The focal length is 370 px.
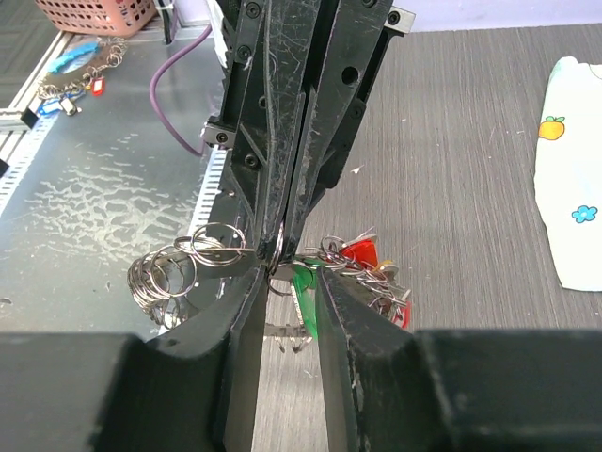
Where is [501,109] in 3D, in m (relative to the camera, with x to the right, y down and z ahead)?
(0.315, -0.184, 0.559)

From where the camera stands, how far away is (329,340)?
0.090 metres

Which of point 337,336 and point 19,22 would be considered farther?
point 19,22

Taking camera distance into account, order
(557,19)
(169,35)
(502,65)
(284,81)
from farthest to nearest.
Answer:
(169,35)
(557,19)
(502,65)
(284,81)

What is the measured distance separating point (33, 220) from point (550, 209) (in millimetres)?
748

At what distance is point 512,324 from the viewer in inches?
16.18

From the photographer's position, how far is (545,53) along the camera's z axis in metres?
0.604

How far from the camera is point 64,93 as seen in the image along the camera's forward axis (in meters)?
0.713

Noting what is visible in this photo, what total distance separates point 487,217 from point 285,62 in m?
0.420

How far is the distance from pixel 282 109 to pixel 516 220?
0.436m

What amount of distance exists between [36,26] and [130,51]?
2383 mm

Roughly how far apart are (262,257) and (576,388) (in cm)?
11.6

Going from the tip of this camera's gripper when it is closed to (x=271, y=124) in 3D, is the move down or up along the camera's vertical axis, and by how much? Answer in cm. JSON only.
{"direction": "up", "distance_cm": 5.9}

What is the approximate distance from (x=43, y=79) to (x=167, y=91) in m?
0.284

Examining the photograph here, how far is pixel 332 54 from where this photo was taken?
151mm

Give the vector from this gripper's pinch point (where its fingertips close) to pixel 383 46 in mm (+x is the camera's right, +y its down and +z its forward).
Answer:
(45, -107, 30)

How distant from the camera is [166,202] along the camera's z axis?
55.7 cm

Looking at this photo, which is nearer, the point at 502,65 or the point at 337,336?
the point at 337,336

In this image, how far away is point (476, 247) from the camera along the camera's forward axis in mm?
460

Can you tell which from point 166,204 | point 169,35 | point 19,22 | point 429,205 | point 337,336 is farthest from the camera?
point 19,22

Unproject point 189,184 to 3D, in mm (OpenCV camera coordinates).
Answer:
(-164, -71, 569)

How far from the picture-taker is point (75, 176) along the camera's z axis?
2.004ft

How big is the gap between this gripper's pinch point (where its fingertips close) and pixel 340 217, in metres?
0.365

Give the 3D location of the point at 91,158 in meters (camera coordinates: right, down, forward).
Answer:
(-0.349, -0.122, 0.627)

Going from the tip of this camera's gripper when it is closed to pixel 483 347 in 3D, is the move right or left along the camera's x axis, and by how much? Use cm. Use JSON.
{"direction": "right", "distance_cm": 2.0}

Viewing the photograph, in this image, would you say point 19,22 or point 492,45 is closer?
point 492,45

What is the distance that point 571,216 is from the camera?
455 millimetres
